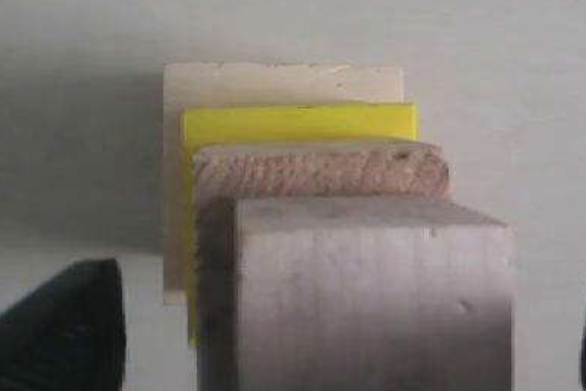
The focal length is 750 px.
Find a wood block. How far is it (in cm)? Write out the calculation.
Position in the image: (377, 298)
Opposite edges: (237, 356), (512, 358)
Size in pixels = sqrt((512 - 237)**2 + (358 - 356)**2) = 275 px
Physical size ~ 3.9 cm
Depth = focal length * physical size / size in pixels = 750 * 3.9 / 275 = 10.6 cm
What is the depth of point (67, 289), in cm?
10.1
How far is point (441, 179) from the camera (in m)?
0.144
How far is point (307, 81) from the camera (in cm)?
24.6
